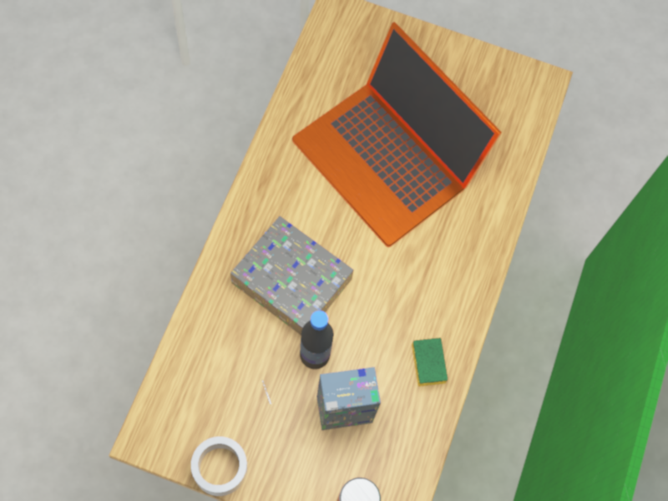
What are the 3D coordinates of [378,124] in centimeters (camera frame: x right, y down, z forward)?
(9.5, -26.7, 217.7)

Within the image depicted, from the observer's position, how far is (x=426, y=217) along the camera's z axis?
6.910ft

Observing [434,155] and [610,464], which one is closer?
[610,464]

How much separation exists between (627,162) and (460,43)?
3.804 ft

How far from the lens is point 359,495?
1.799 metres

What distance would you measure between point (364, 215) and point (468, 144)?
253mm

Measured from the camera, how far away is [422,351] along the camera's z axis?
198.3 centimetres

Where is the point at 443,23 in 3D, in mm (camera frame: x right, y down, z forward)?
(362, -747, 3377)

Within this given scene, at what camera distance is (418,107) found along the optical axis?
2116 millimetres

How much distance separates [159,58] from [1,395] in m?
1.158

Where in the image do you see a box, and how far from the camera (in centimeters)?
(290, 275), 199.4 centimeters

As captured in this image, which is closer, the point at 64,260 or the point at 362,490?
the point at 362,490

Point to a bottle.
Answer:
(316, 341)

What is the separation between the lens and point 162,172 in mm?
3130

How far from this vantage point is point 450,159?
2.121 m

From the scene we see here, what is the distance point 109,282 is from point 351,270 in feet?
3.963

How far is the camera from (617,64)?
11.001 feet

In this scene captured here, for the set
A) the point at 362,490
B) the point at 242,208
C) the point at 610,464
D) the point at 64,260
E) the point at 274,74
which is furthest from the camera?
the point at 274,74

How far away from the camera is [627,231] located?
8.502 ft
